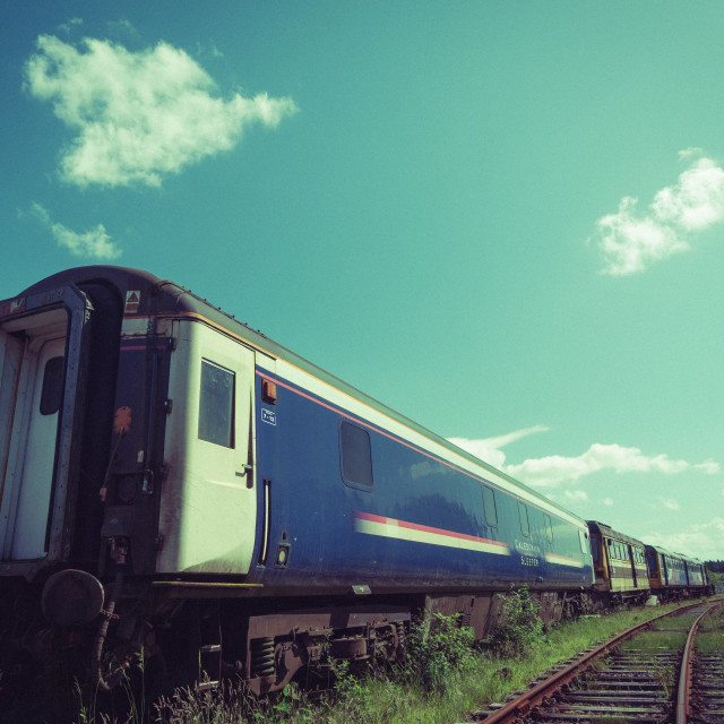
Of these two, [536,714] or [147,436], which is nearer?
[147,436]

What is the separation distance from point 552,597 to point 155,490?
1296cm

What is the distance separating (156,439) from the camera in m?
4.67

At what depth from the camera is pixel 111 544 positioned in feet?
14.6

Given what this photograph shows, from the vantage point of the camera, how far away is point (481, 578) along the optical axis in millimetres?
10008

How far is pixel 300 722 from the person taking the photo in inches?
205

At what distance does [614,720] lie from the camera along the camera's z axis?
5.95 metres

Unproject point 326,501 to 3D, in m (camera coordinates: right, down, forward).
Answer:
(-0.34, 1.35, 6.11)

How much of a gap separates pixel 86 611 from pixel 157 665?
41.1 inches

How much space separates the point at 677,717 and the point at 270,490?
14.3 feet

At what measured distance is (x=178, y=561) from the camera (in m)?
4.36

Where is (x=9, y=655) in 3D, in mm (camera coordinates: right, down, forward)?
(-2566, 2137, 4617)

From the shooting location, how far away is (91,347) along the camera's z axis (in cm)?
517

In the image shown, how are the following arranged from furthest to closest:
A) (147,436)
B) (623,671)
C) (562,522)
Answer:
(562,522)
(623,671)
(147,436)

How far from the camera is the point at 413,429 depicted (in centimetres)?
881

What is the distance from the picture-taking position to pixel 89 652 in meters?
4.58

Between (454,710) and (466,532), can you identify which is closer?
(454,710)

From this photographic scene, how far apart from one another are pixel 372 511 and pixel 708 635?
1085 centimetres

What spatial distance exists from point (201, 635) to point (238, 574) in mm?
592

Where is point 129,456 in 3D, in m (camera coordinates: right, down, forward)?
(-1.72, 0.70, 4.68)

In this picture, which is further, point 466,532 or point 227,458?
point 466,532

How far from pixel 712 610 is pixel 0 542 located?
2689cm

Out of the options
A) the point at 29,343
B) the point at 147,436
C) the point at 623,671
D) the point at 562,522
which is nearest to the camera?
the point at 147,436
